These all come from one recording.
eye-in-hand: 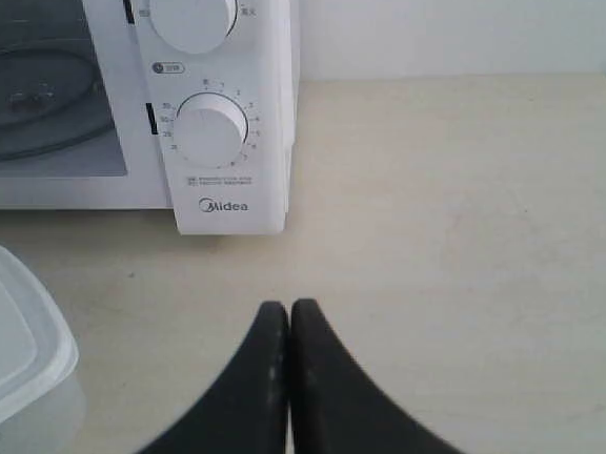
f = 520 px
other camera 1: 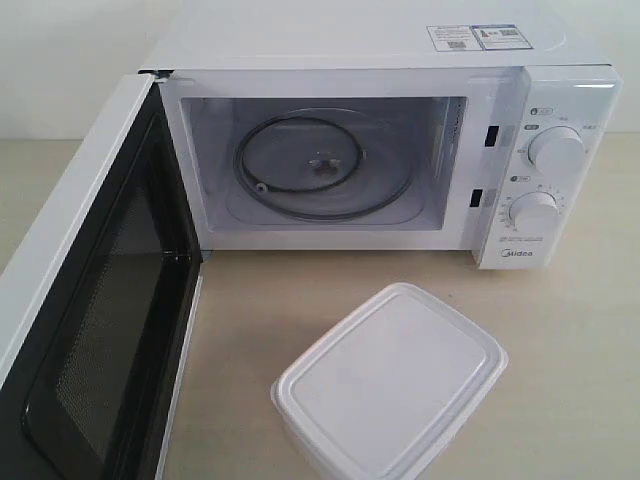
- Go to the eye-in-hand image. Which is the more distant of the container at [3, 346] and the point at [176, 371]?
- The point at [176, 371].
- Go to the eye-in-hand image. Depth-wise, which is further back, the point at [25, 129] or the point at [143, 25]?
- The point at [25, 129].
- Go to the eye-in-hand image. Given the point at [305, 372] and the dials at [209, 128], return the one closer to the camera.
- The point at [305, 372].
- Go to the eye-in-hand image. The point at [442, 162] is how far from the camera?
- 20.1 in.
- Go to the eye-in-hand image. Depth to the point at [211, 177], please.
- 14.3 in.
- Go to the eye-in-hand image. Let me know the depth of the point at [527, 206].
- 17.7 in.
